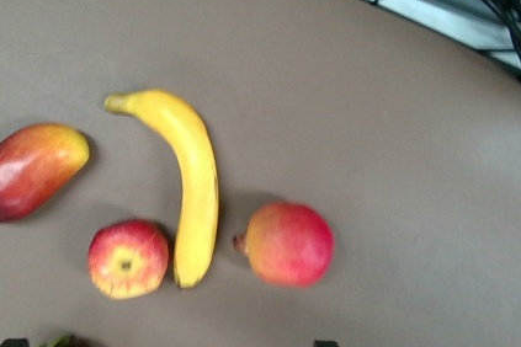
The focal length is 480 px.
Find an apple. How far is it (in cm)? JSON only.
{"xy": [129, 250], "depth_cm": 39.7}
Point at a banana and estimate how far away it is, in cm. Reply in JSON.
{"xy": [163, 111], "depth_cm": 42.3}
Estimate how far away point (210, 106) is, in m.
0.46
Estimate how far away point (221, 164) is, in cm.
45.7
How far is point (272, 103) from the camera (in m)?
0.46
